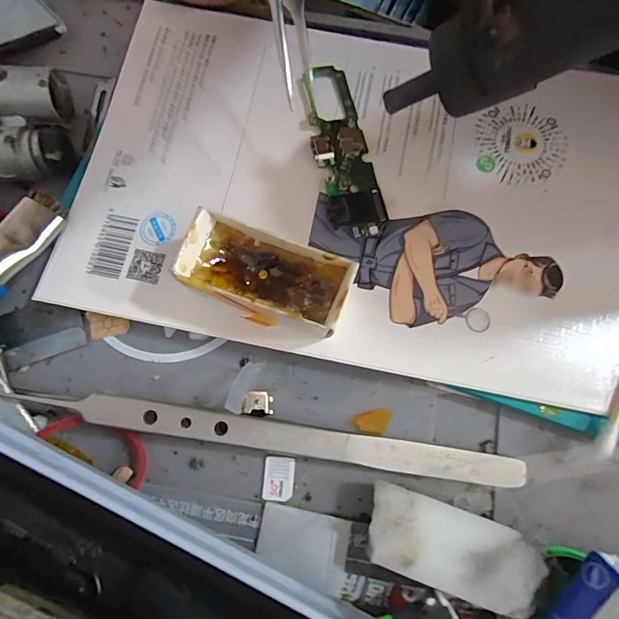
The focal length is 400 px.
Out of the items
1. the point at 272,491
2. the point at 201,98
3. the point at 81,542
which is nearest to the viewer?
the point at 81,542

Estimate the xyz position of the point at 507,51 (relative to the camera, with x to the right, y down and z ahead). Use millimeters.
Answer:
(44, -58, 89)

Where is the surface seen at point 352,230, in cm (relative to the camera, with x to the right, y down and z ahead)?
(1.4, -2.5, 12.8)

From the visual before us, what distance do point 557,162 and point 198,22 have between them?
0.138 metres

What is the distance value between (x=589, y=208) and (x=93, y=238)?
16.4cm

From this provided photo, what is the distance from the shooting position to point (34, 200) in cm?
12.4

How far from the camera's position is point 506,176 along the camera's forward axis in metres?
0.134

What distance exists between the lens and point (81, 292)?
12.4cm

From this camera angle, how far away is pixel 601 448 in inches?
4.54

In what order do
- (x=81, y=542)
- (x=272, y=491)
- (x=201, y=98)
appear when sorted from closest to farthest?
(x=81, y=542), (x=272, y=491), (x=201, y=98)

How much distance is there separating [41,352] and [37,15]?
0.433 ft

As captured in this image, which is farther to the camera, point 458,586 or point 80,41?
point 80,41

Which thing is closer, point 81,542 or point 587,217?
point 81,542

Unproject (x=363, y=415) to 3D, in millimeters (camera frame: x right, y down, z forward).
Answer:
(17, 34, 126)

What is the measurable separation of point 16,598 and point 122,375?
0.202 feet

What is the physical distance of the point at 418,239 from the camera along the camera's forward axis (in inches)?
5.11

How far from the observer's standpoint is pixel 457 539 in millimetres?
106

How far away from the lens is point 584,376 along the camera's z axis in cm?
12.2

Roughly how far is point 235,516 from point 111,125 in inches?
5.36

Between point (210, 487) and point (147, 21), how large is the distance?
0.549 feet

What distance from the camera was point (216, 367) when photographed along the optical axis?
5.08 inches

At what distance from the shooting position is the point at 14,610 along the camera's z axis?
75 mm
